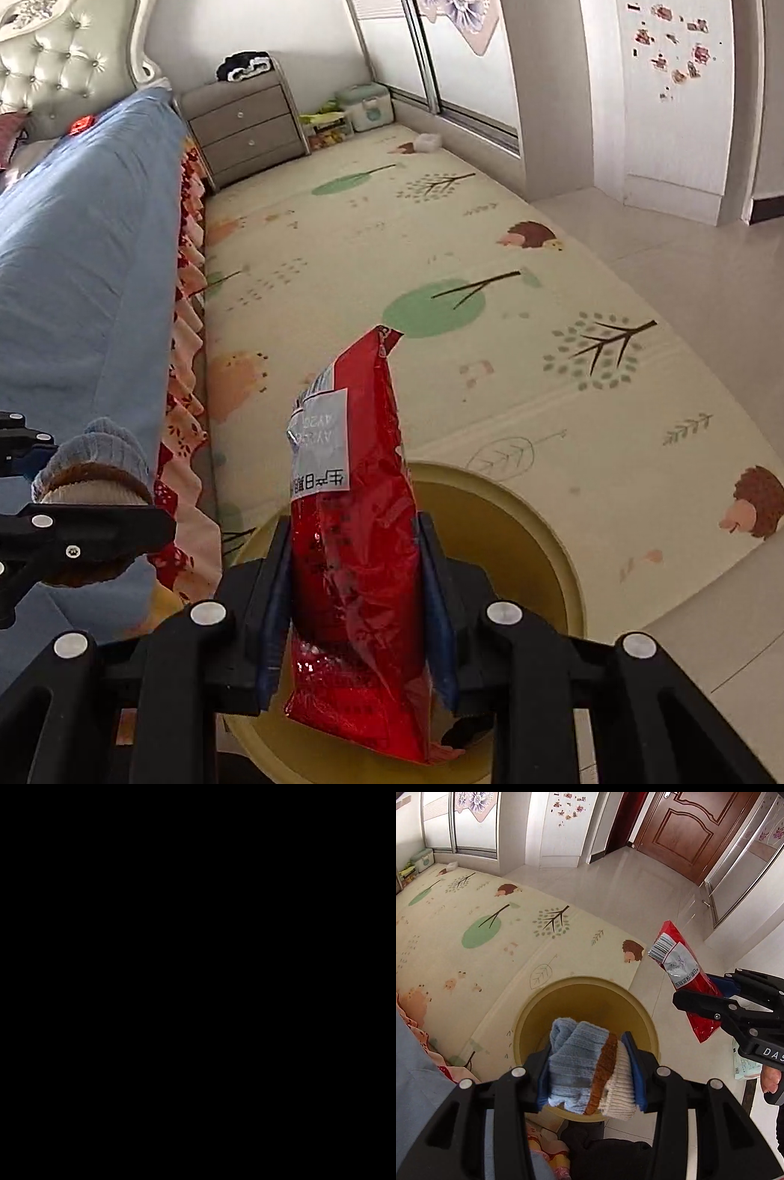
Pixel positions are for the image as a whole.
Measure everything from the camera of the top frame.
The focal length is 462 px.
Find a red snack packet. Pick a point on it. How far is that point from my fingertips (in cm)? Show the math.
Where the fingertips would meet: pixel (354, 541), depth ≈ 12.9 cm
Red snack packet: pixel (360, 571), depth ≈ 9.6 cm
Forward = object depth − fingertip depth = 9.6 − 12.9 = -3.3 cm
Right of the fingertips ≈ 0.1 cm
Down from the fingertips ≈ -0.3 cm
Total distance = √(forward² + right² + down²) = √((-3.3)² + 0.1² + (-0.3)²) = 3.3 cm
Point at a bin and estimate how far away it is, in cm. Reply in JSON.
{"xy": [566, 584], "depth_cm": 28.5}
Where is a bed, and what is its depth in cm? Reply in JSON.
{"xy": [54, 286], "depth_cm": 43.2}
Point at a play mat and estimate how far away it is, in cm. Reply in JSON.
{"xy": [576, 331], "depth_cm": 75.4}
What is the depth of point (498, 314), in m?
0.828
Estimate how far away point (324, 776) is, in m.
0.271
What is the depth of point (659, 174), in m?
0.841
